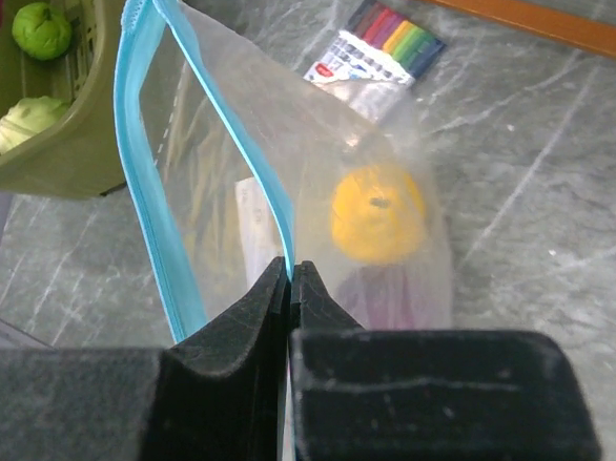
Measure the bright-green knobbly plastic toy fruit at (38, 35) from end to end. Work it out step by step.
Real size ≈ 6.6 cm
Edge pixels: (27, 53), (55, 11)
Apparent size = sqrt((55 - 27)^2 + (53 - 11)^2) = 50 px
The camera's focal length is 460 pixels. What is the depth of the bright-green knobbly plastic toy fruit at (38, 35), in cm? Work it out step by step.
Depth = focal length * real size / apparent size = 460 * 6.6 / 50 = 60.7 cm
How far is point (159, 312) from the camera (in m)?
0.519
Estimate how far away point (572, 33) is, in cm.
35.3
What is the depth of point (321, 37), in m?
0.479
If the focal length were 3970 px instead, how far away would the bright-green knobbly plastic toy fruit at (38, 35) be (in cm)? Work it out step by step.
Depth = focal length * real size / apparent size = 3970 * 6.6 / 50 = 524.0 cm
